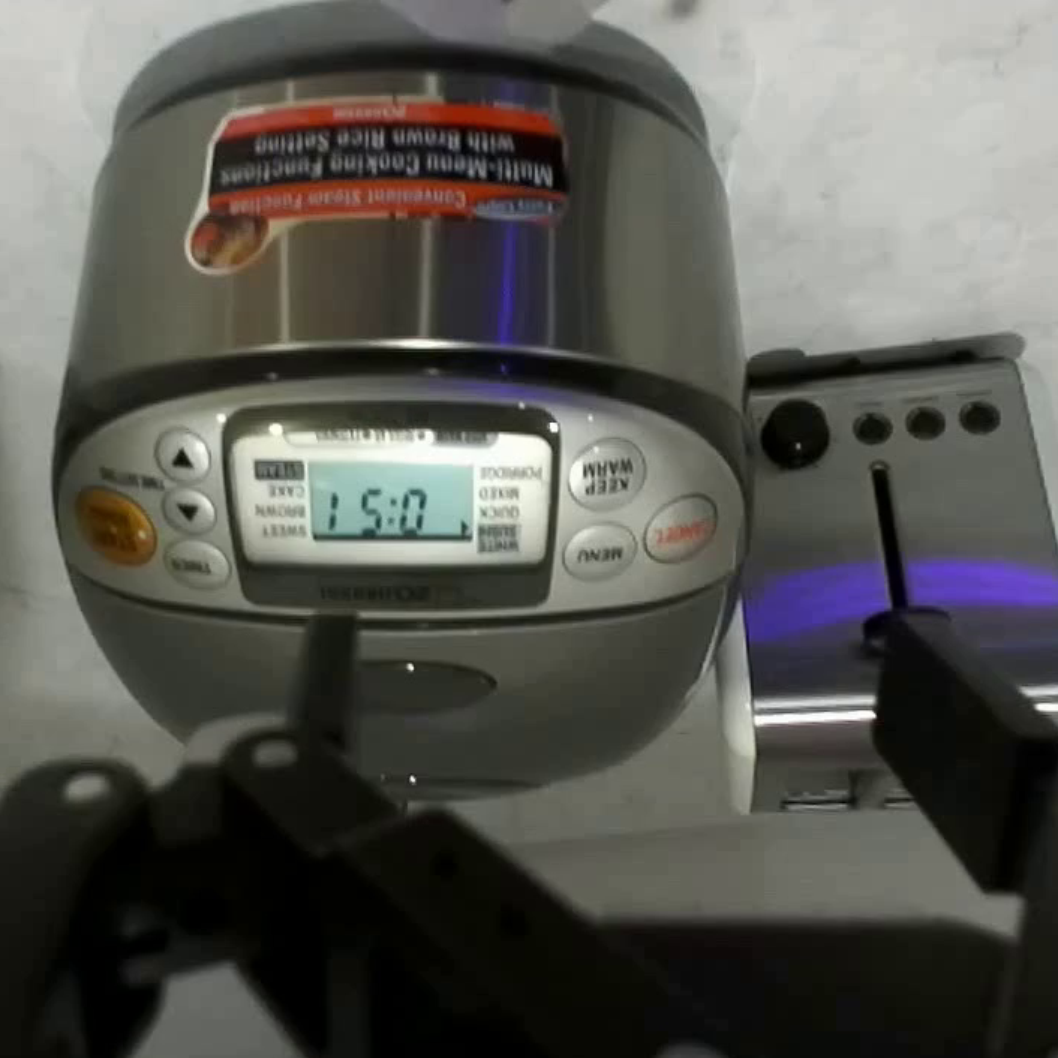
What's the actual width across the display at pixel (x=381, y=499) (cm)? 2.1 cm.
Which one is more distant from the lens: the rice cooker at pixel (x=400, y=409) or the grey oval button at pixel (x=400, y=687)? The grey oval button.
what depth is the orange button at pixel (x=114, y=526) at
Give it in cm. 30.4 cm.
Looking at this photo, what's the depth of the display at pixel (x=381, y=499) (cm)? 29.6 cm.
